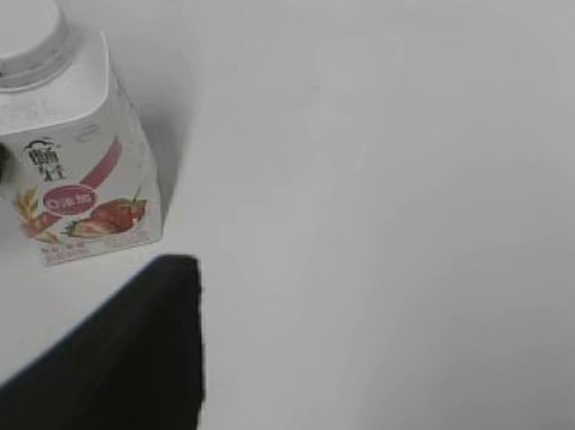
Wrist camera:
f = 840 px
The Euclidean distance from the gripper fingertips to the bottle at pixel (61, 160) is 24.4 cm.
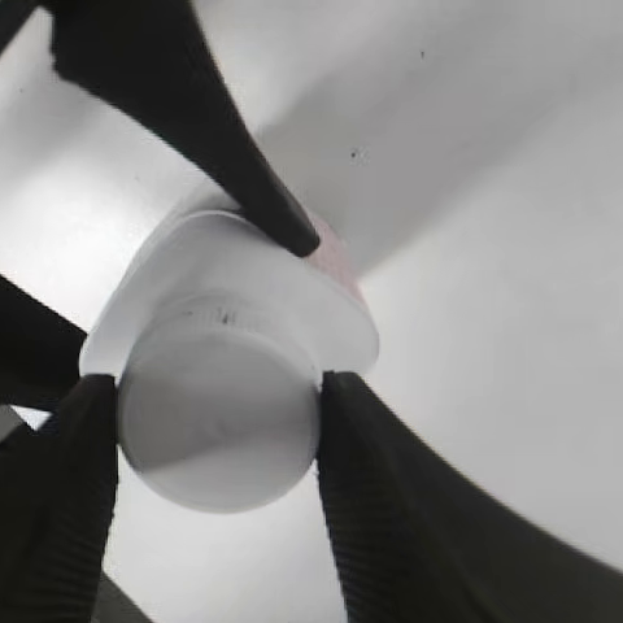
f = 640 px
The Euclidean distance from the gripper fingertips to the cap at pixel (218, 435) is 0.4 cm.
